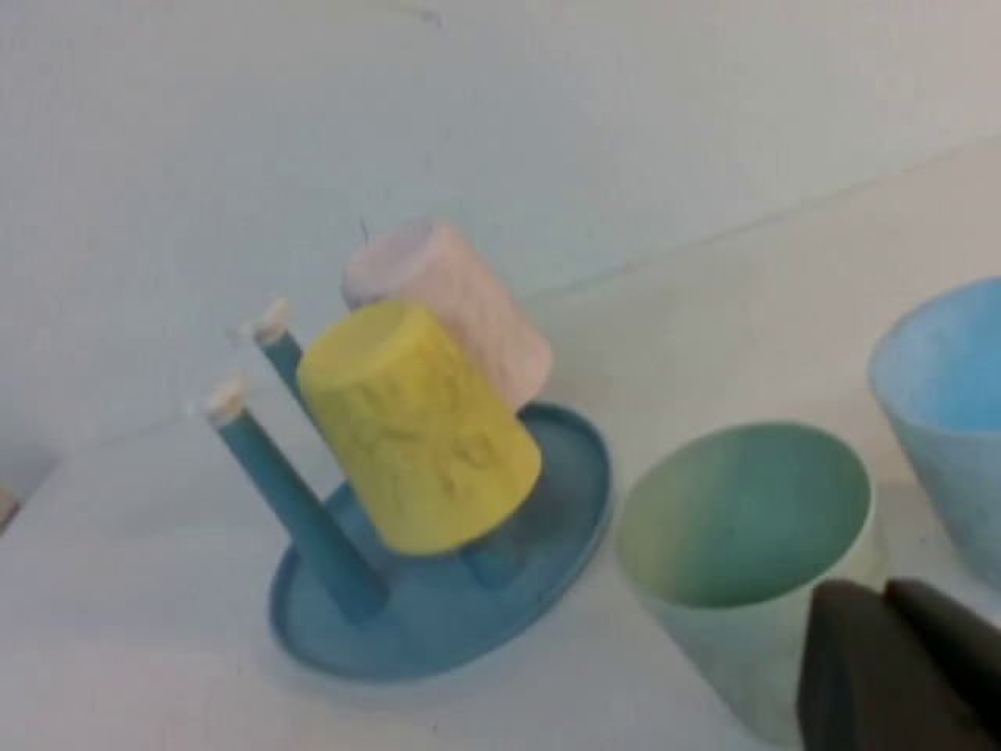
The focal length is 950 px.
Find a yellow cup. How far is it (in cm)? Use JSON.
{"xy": [440, 462], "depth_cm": 35.6}
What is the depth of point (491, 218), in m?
0.624
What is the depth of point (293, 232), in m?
0.653
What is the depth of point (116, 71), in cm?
59.8
